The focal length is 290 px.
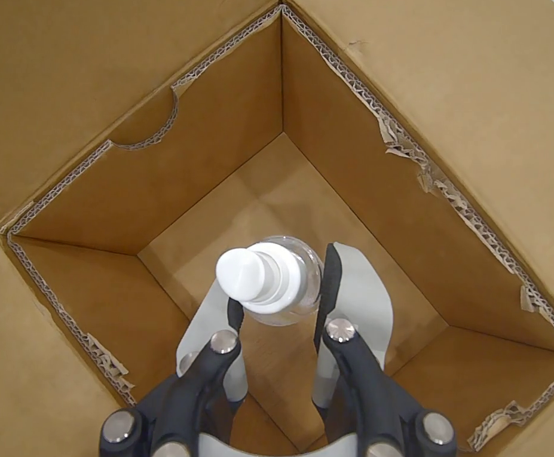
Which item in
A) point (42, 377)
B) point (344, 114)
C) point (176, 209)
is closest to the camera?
point (42, 377)

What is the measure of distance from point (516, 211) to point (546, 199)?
0.020 metres

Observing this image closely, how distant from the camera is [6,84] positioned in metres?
0.141

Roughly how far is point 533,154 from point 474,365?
0.171m

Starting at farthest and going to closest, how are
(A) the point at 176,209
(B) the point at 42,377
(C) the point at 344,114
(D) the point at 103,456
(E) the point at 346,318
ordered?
(A) the point at 176,209, (C) the point at 344,114, (B) the point at 42,377, (E) the point at 346,318, (D) the point at 103,456

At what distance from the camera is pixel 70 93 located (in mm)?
158

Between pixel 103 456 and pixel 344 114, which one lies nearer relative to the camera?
pixel 103 456

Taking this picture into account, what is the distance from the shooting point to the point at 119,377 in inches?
6.62

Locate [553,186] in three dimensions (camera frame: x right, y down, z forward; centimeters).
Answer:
(16.8, -2.6, 16.2)

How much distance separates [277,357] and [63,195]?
242 millimetres

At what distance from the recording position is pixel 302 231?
32.5cm

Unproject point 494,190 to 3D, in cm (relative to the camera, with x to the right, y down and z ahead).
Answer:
(13.1, -2.3, 16.6)

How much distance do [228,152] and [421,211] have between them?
0.182 meters

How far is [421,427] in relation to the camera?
0.062 meters

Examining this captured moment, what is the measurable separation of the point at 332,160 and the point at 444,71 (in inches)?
4.76

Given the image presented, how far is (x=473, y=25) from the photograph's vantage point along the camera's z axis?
174mm

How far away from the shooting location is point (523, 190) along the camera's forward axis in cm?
16.4

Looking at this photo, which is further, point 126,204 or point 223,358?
point 126,204

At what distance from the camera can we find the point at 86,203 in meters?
0.206

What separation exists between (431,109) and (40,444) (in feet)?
0.970

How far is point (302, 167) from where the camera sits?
33.4 cm

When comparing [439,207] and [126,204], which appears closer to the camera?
[439,207]

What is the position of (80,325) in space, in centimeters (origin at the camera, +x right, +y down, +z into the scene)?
(-11.8, 5.9, 17.2)
